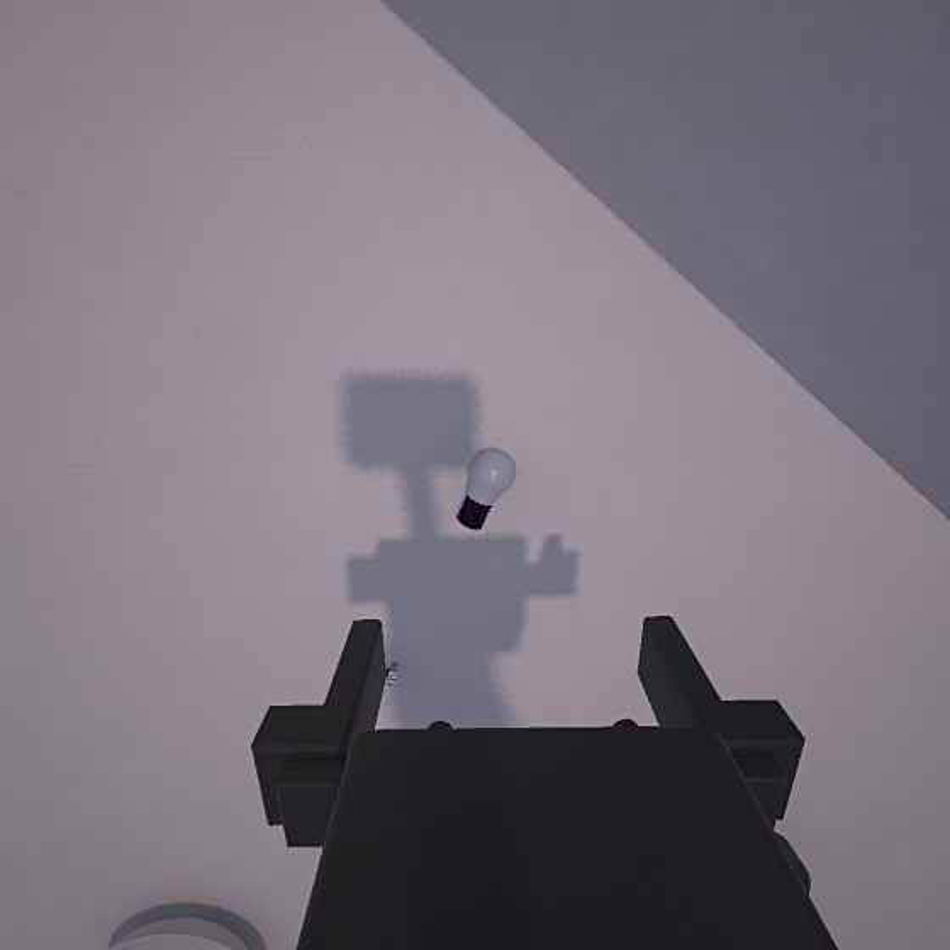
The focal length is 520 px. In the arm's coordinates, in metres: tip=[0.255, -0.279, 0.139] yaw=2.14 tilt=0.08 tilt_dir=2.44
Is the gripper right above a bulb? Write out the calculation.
Bulb: pixel (486, 486)
Spot straight below the gripper: (479, 506)
Gap right in the image ≈ 0.002 m
Gap up in the image ≈ 0.013 m
Image right, in the arm's axes = (cos(yaw), sin(yaw)) = (cos(2.14), sin(2.14)) = (-0.539, 0.842)
Image up, in the arm's axes = (-sin(yaw), cos(yaw)) = (-0.842, -0.539)
Move = gap right * image right + gap up * image up = 0.002 * (-0.539, 0.842) + 0.013 * (-0.842, -0.539) = (-0.012, -0.005) m
Goal = tip + move = (0.255, -0.279) + (-0.012, -0.005) = (0.243, -0.284) m
Length of the move = sqrt((-0.012)^2 + (-0.005)^2) = 0.013 m
Lined up (within 0.02 m)? 0.013 < 0.02, so yes
